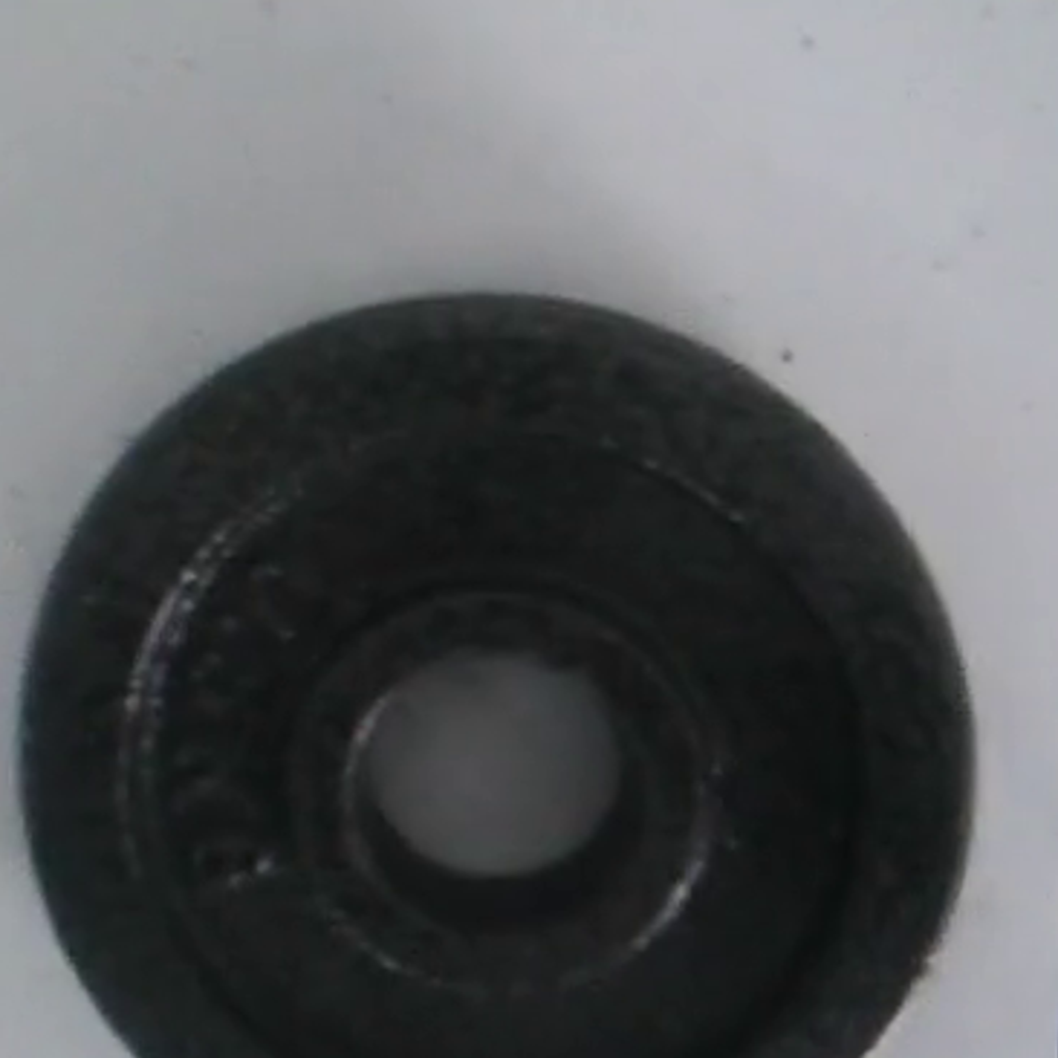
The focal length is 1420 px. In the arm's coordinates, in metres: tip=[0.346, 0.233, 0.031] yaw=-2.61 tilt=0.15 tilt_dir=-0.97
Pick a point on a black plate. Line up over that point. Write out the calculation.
Black plate: at (784, 640)
Where the gripper would land: (483, 858)
Error right in the image ≈ 0.029 m
Error up in the image ≈ 0.025 m
Image right, in the arm's axes = (cos(yaw), sin(yaw)) = (cos(-2.61), sin(-2.61)) = (-0.862, -0.507)
Image up, in the arm's axes = (-sin(yaw), cos(yaw)) = (0.507, -0.862)
Move = error right · image right + error up · image up = 0.029 · (-0.862, -0.507) + 0.025 · (0.507, -0.862) = (-0.012, -0.036) m
Target = tip + move = (0.346, 0.233) + (-0.012, -0.036) = (0.334, 0.197) m
Length of the move = √((-0.012)² + (-0.036)²) = 0.038 m
Lined up before the move (within 0.02 m)? 0.038 ≥ 0.02, so no
